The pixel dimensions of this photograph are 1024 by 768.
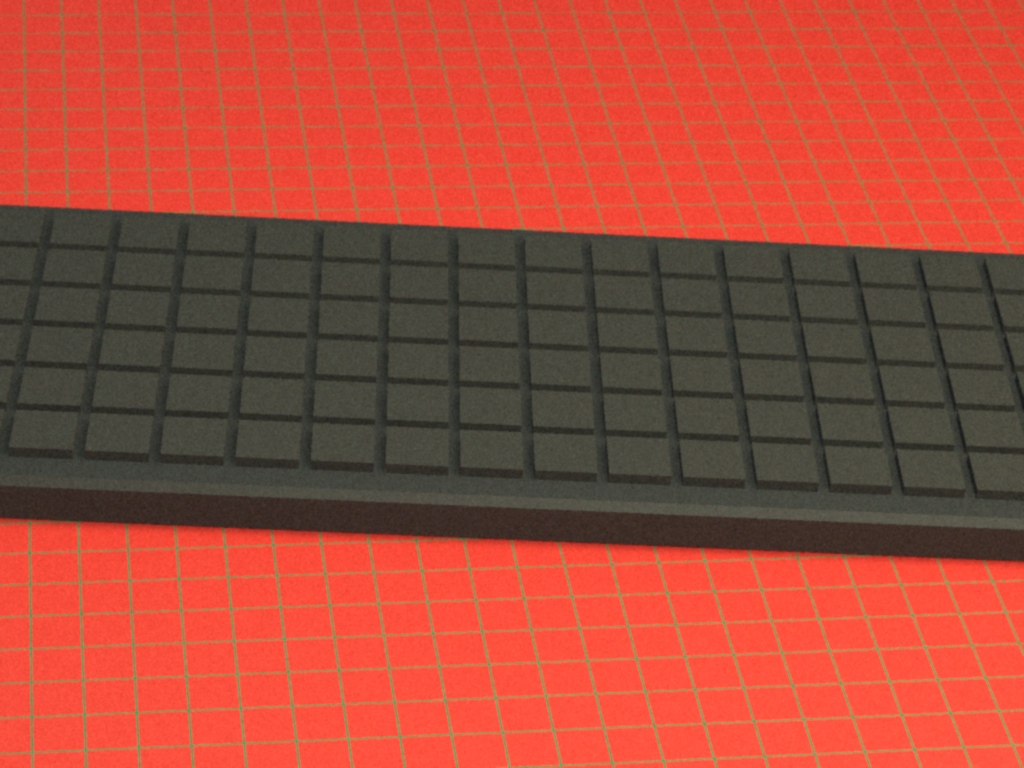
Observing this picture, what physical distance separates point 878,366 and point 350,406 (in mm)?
146

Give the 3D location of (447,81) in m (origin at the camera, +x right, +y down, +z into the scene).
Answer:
(-0.021, -0.097, 0.937)

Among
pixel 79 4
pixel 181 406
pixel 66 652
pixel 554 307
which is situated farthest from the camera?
pixel 79 4

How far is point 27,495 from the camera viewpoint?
28.85 inches

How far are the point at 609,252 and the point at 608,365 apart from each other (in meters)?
0.06

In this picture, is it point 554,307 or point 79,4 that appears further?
point 79,4

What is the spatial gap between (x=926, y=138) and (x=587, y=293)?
166mm

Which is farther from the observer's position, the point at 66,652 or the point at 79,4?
the point at 79,4

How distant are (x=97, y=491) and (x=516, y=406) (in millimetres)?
112

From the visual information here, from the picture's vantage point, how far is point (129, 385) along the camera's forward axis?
761 mm

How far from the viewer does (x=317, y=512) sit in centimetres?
73.8

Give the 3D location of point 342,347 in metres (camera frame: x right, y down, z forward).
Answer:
(-0.045, -0.010, 0.782)

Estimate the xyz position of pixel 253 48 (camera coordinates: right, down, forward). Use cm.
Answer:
(-8.4, -10.9, 94.5)

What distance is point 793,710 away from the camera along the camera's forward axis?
70.1cm

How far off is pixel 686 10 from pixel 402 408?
0.908 ft

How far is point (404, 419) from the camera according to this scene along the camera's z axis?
2.484 ft

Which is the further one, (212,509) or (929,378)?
(929,378)

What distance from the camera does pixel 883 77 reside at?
959 mm

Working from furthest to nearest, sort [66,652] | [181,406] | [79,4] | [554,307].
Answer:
[79,4] > [554,307] > [181,406] > [66,652]

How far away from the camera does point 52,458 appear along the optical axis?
73.8cm

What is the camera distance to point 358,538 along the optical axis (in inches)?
29.25

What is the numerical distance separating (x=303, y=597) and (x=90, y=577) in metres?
0.05

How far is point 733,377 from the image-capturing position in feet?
2.59
